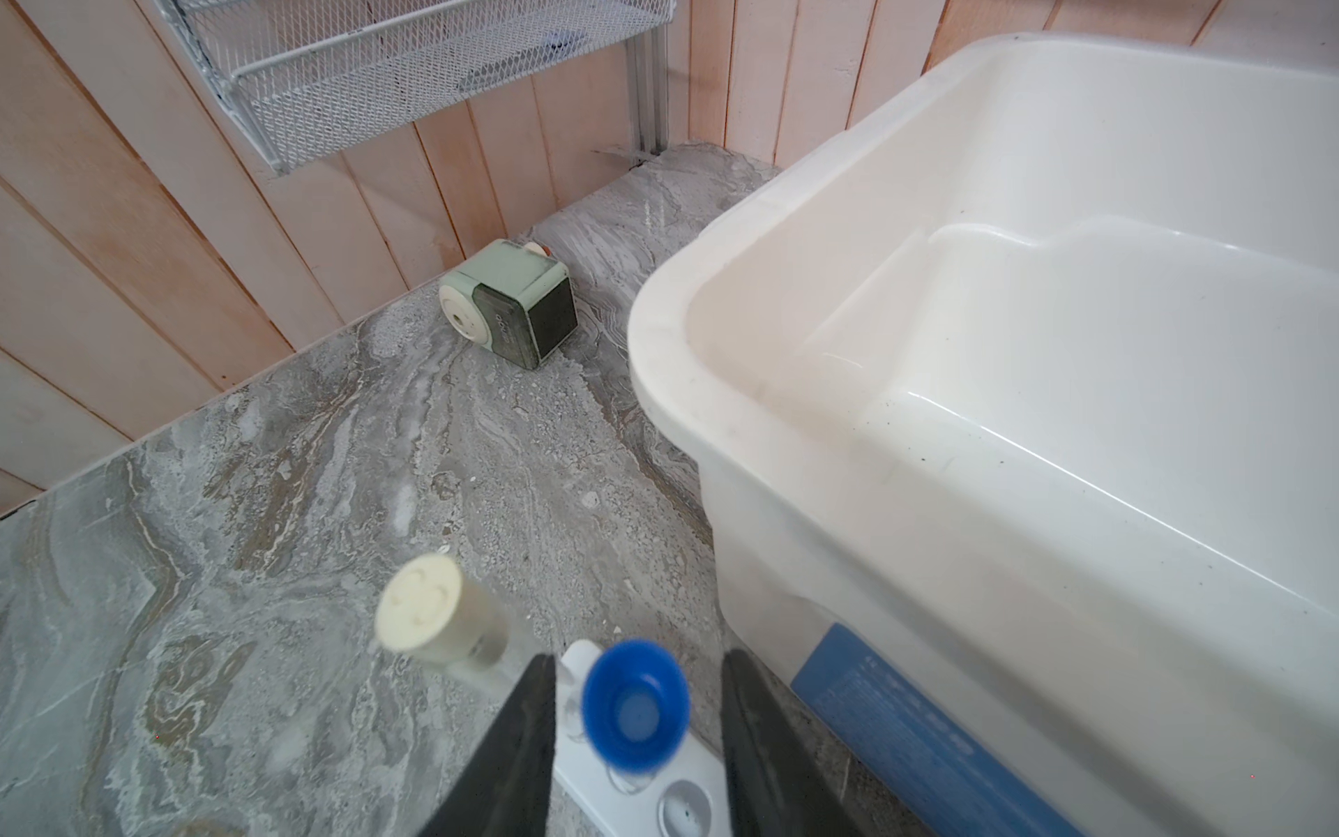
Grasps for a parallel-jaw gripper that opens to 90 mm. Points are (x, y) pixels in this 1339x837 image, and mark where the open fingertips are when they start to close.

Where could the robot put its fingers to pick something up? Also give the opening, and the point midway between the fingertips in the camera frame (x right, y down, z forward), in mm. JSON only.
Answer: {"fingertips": [[469, 762], [501, 566]], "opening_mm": 36, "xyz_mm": [-32, 48, 99]}

